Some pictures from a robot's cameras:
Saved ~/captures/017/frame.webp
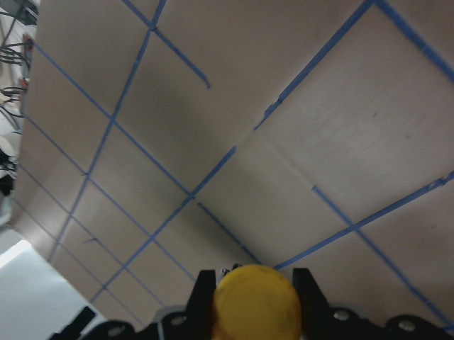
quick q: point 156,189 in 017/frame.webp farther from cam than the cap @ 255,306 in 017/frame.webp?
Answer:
Yes.
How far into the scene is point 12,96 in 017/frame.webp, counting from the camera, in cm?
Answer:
Roughly 93.2 cm.
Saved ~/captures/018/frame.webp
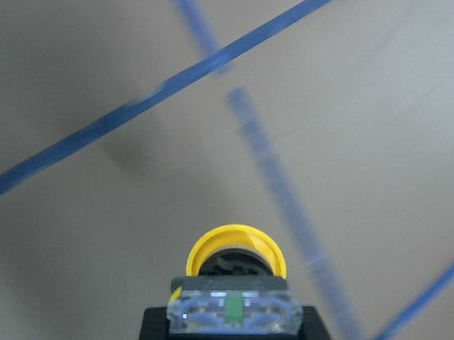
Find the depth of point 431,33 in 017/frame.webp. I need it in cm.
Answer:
Roughly 37.4 cm.
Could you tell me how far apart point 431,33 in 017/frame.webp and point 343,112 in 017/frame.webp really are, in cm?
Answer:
Roughly 13.8 cm.
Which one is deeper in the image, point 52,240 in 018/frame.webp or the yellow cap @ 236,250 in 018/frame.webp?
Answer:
Point 52,240 in 018/frame.webp.
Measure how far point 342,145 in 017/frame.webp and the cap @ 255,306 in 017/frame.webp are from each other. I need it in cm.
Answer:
Roughly 40.7 cm.
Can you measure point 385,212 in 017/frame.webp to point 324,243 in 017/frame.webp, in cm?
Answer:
Roughly 13.4 cm.
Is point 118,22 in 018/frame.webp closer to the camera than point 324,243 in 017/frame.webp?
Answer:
Yes.
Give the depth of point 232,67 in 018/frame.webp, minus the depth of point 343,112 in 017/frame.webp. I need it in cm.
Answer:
-13.4 cm.
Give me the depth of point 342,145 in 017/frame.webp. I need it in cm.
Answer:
Roughly 49.5 cm.
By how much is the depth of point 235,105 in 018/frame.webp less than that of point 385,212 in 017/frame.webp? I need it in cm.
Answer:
18.3 cm.
